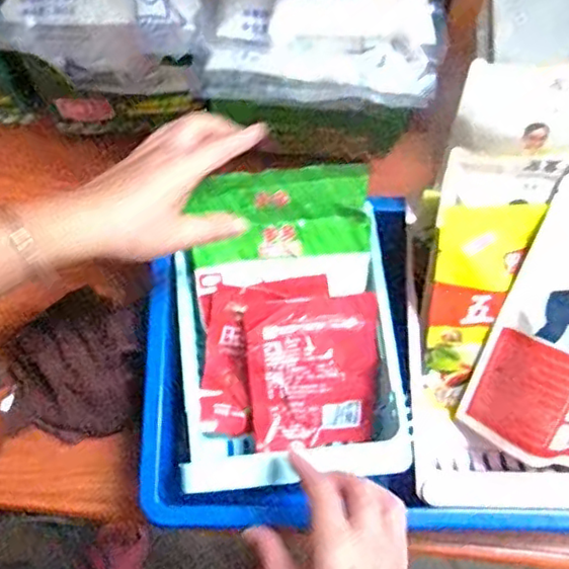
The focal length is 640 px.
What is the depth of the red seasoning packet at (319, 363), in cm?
48.0
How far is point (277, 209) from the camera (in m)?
0.465
